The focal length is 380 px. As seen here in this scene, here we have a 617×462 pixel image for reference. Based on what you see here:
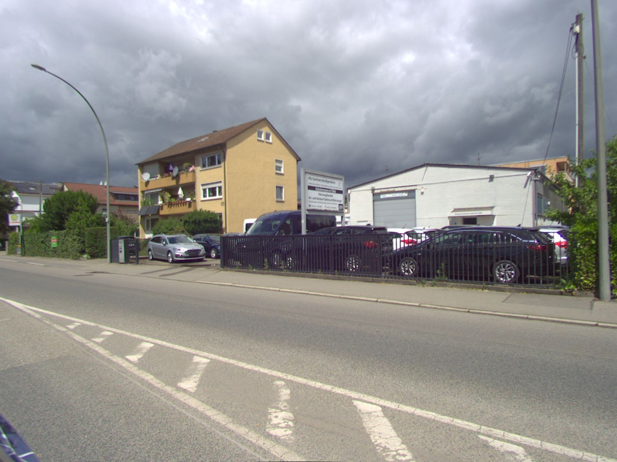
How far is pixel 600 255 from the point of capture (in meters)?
8.14

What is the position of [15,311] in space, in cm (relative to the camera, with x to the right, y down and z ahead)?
(-593, 158, 765)

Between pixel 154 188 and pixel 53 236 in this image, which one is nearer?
pixel 53 236

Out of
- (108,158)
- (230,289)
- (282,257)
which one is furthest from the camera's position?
(108,158)

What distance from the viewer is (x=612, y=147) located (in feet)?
28.7

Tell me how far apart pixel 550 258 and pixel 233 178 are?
2841 cm

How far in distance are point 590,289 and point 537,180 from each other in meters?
21.5

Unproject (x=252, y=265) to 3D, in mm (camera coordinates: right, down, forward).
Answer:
(-2145, 1281, 14735)

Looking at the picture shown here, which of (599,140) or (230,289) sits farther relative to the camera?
(230,289)

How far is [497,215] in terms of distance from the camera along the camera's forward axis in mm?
28333

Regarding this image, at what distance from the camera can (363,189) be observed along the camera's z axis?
35089 mm

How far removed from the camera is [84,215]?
24.8 meters

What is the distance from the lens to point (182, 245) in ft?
65.6

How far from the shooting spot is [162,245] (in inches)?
809

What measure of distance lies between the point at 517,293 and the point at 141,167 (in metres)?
41.1

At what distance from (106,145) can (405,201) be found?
2280 centimetres

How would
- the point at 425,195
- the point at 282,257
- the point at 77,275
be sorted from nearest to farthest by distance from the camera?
the point at 282,257
the point at 77,275
the point at 425,195

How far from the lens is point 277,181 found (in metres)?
38.5

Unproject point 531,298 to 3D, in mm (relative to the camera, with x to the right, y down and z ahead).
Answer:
(4772, 1405, 8360)

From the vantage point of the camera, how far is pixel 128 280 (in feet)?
45.0

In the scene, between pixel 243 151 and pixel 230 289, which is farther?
pixel 243 151

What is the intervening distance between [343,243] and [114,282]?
8071 millimetres

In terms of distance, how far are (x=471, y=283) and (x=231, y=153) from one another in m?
27.7
